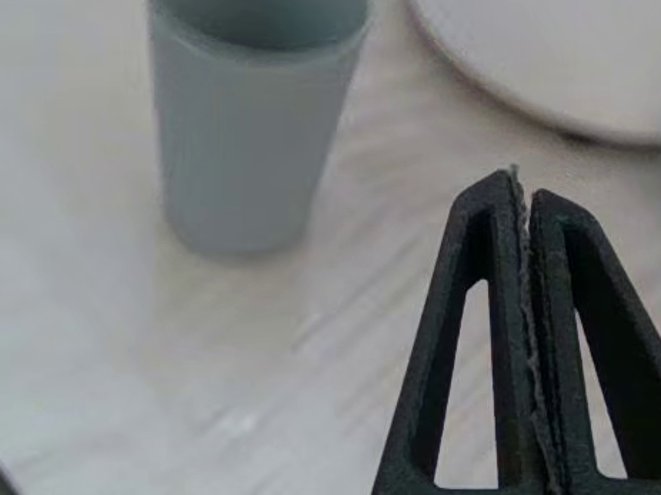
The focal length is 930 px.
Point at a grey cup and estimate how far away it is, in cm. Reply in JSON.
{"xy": [254, 86], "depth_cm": 30.3}
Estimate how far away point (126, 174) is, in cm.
39.9
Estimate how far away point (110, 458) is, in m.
0.32
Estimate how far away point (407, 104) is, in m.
0.47
